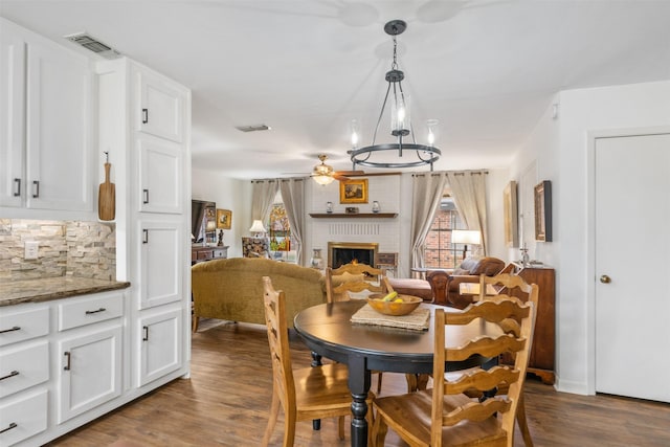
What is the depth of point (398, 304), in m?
1.996
